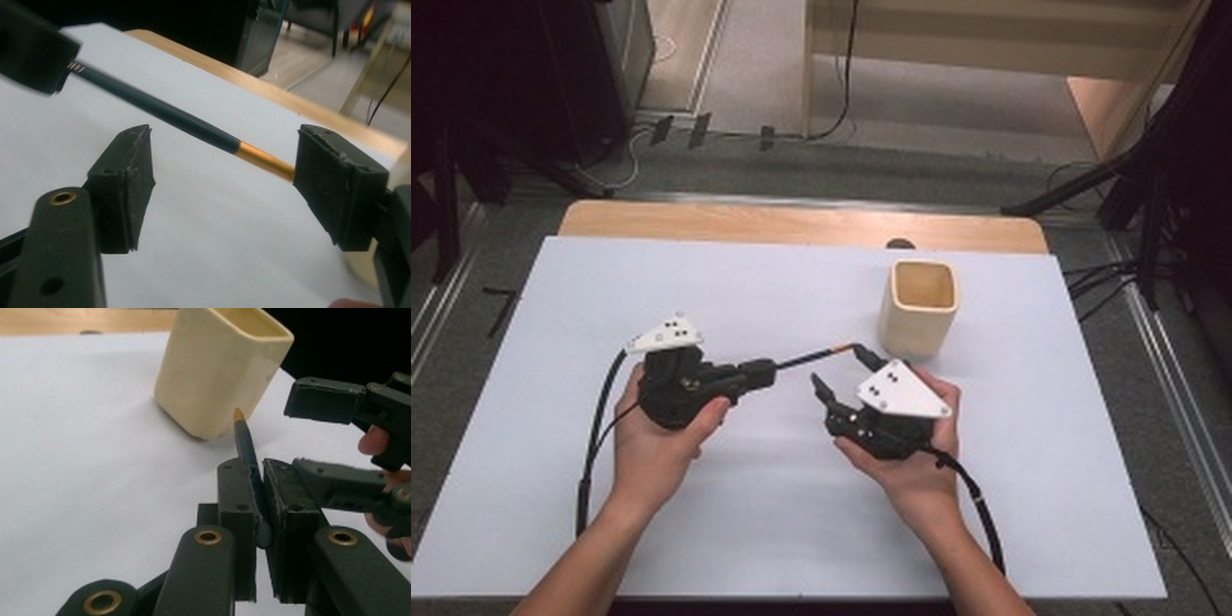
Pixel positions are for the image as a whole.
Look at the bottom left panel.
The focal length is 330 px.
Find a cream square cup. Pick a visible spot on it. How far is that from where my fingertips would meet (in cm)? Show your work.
Where the fingertips would meet: pixel (251, 502), depth: about 11.2 cm
Cream square cup: pixel (219, 366), depth: about 26.1 cm
Ahead = object depth - fingertip depth = 26.1 - 11.2 = 14.9 cm
Right of the fingertips: about -1.1 cm
Down from the fingertips: about -9.9 cm
Distance = sqrt(ahead^2 + right^2 + down^2) = sqrt(14.9^2 + (-1.1)^2 + (-9.9)^2) = 17.9 cm
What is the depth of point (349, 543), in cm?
7.2
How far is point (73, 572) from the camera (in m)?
0.189
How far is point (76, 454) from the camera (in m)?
0.247
